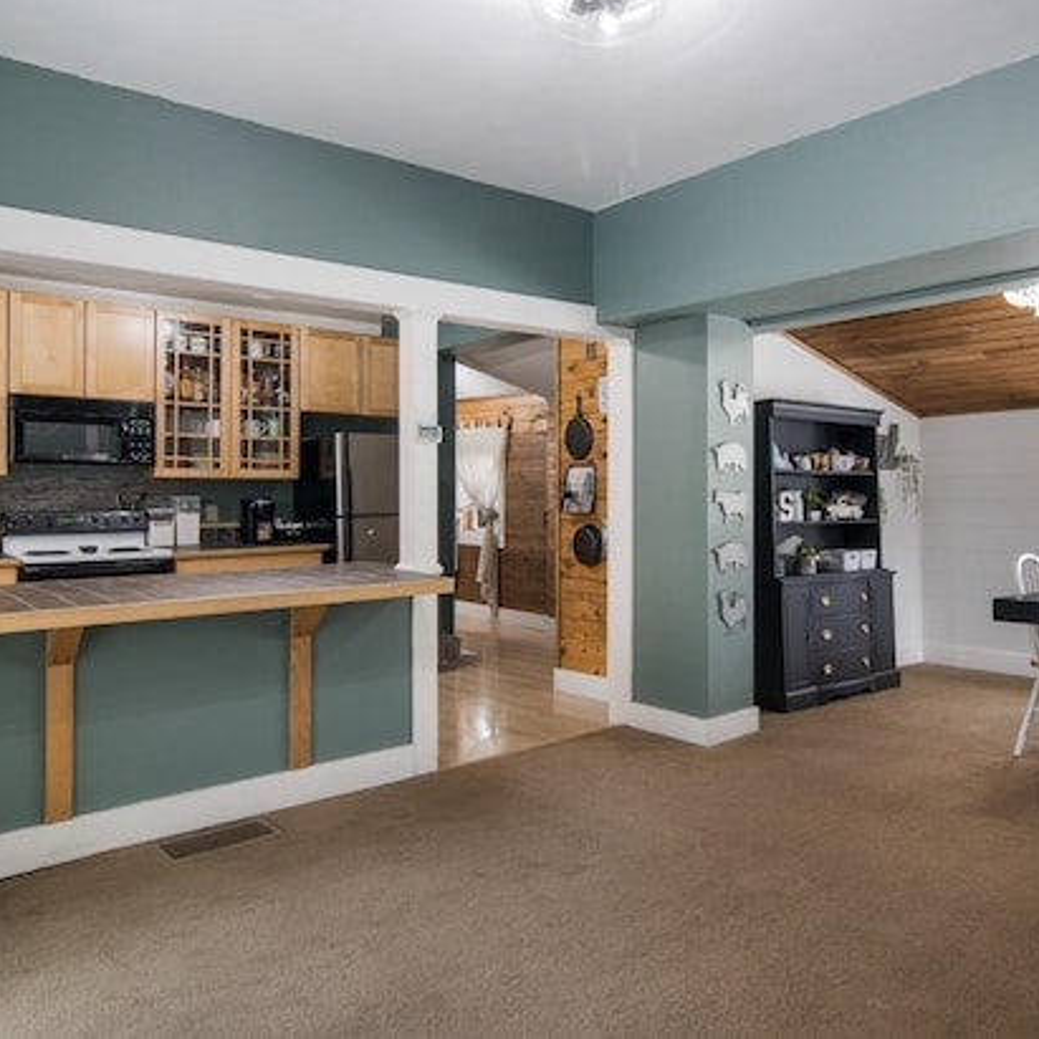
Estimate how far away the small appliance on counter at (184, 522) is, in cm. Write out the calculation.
Edges: (186, 494), (190, 549)
Real size ≈ 32.3 cm
Size in the image = √((190 - 186)² + (549 - 494)²) = 55 px
Focal length ≈ 930 px
Depth = focal length × real size / size in the image = 930 × 32.3 / 55 = 546.2 cm
